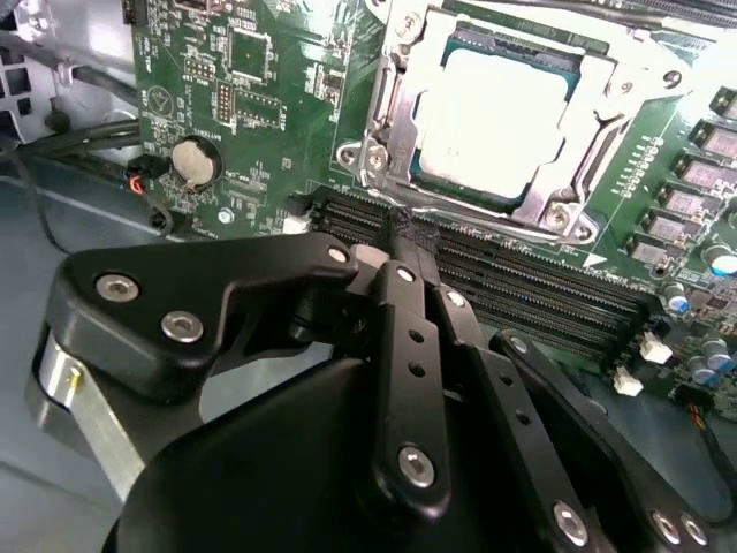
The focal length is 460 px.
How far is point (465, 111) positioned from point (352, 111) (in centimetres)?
4.3

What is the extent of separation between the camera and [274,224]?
209 millimetres

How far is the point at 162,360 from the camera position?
0.066 meters

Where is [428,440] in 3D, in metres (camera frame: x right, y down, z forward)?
(0.009, 0.024, 0.067)

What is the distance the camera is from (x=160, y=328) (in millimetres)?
69

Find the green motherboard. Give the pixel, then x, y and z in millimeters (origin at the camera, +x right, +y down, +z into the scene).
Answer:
(248, 103), at (-47, -68, 180)

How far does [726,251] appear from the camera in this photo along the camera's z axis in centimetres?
15.4

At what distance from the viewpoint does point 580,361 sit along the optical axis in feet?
0.653

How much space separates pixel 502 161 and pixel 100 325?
0.436 ft

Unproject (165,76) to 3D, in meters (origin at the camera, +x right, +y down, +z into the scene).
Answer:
(-0.082, -0.081, 0.185)

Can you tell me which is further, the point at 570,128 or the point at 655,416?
the point at 655,416

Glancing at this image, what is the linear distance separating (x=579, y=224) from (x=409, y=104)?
7.6cm

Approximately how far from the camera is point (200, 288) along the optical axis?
0.081m

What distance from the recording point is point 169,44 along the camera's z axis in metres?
0.177

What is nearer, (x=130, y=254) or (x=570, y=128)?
(x=130, y=254)

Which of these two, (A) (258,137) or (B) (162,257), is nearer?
(B) (162,257)

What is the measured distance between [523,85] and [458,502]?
0.124m

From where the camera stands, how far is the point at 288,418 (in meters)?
0.070
